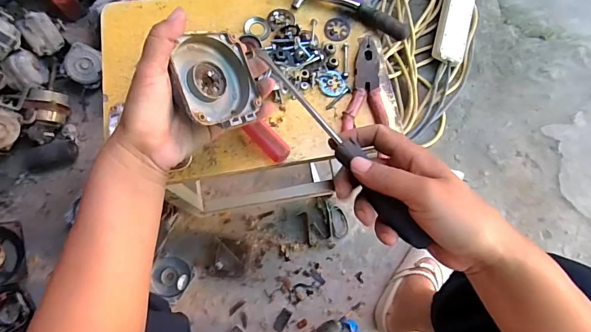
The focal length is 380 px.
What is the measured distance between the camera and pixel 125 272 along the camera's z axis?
0.317 meters

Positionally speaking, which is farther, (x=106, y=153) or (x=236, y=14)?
(x=236, y=14)

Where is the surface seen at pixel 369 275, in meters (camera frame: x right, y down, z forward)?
(0.158, 0.232, 0.836)

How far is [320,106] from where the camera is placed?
444 mm

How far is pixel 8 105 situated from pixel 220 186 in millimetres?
465

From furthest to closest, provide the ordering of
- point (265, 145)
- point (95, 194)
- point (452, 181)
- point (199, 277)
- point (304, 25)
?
point (199, 277)
point (304, 25)
point (265, 145)
point (95, 194)
point (452, 181)

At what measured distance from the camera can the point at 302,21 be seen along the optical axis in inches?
18.28

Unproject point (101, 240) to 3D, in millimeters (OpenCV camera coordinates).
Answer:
(-151, 57, 307)

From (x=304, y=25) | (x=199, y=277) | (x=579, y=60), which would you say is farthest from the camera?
(x=579, y=60)

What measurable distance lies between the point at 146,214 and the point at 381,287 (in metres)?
0.625

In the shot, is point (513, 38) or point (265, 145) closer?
point (265, 145)

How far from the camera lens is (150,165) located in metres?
0.321

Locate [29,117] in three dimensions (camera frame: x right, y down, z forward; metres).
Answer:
(-0.555, -0.104, 0.806)

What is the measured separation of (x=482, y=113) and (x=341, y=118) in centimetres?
63.9

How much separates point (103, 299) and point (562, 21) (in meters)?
1.215

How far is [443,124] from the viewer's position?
921 mm

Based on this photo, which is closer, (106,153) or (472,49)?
(106,153)

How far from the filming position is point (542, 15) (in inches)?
39.23

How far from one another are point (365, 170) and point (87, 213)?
0.218 m

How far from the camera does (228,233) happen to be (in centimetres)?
84.1

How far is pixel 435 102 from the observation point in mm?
903

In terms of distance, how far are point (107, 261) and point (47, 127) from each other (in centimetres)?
65.4

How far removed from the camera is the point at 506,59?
0.938 metres
